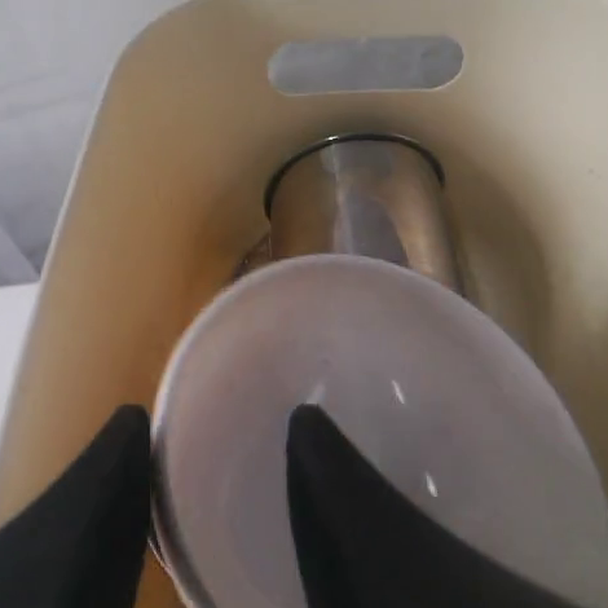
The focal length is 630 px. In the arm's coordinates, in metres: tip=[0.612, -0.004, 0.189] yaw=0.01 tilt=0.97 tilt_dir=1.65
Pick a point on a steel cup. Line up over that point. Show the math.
Steel cup: at (362, 208)
Where the gripper would land: (256, 600)
Offset right in the picture ~ 0.053 m
Offset up in the picture ~ 0.135 m
Picture right, in the arm's axes = (cos(yaw), sin(yaw)) = (cos(0.01), sin(0.01)) = (1.000, 0.010)
Picture up, in the arm's axes = (-sin(yaw), cos(yaw)) = (-0.010, 1.000)
Move = offset right * picture right + offset up * picture up = 0.053 * (1.000, 0.010) + 0.135 * (-0.010, 1.000) = (0.052, 0.136) m
Goal = tip + move = (0.612, -0.004) + (0.052, 0.136) = (0.664, 0.132) m
Distance to move = sqrt(0.052**2 + 0.136**2) = 0.146 m
Lined up already (within 0.02 m)? 0.146 >= 0.02, so no
